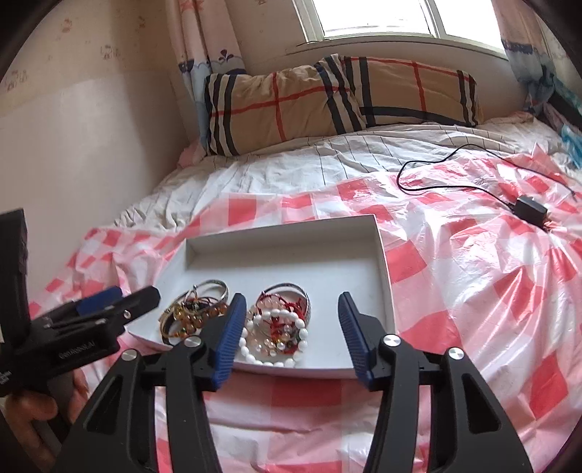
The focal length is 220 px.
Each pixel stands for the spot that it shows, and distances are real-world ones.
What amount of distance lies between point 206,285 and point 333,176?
0.37 m

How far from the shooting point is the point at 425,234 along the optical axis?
0.23 m

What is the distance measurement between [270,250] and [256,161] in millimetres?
535

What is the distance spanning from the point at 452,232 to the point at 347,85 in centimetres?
75.9

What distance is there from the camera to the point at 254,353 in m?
0.20

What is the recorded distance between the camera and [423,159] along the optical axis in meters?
0.46

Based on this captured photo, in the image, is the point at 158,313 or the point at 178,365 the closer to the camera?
the point at 178,365

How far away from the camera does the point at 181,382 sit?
0.05 metres

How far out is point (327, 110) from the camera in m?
0.69

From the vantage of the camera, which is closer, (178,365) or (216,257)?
(178,365)

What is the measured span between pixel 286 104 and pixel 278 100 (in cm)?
3.8

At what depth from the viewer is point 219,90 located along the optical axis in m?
0.73

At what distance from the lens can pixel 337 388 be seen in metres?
0.15

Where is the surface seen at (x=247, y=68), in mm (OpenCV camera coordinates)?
(-210, -820, 796)

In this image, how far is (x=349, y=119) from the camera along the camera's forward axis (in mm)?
702

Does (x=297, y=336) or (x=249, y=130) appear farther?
(x=249, y=130)

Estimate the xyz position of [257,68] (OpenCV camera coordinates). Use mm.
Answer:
(-162, -810, 793)
